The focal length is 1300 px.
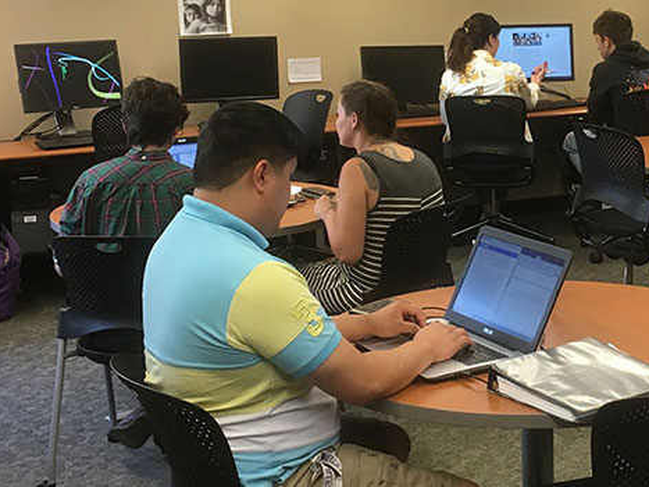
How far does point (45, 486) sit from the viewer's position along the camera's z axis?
380 cm

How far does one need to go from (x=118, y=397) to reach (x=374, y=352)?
245 centimetres

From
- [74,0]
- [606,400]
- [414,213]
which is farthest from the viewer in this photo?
[74,0]

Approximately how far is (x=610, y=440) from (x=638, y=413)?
2.5 inches

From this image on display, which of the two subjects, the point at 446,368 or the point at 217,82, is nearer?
the point at 446,368

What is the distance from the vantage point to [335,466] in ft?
7.57

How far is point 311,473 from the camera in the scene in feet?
7.55

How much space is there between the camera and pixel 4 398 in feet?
15.3

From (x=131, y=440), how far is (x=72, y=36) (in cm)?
316

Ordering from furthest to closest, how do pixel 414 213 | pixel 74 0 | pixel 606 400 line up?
pixel 74 0, pixel 414 213, pixel 606 400

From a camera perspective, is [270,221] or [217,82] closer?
[270,221]

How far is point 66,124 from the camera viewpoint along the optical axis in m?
6.43

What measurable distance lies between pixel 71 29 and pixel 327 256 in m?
2.62

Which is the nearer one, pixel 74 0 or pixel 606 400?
pixel 606 400

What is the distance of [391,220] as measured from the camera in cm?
364

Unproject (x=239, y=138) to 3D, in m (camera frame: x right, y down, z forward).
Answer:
(-0.14, -0.18, 2.27)

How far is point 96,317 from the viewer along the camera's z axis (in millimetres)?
3620

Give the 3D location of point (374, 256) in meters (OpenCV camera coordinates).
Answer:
(0.14, 0.04, 3.66)

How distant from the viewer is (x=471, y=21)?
6.75 m

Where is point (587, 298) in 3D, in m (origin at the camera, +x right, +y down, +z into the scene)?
(0.58, 0.12, 2.87)

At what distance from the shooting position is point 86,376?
192 inches

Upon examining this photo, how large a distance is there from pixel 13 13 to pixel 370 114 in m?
3.32

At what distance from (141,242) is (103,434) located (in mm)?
1002
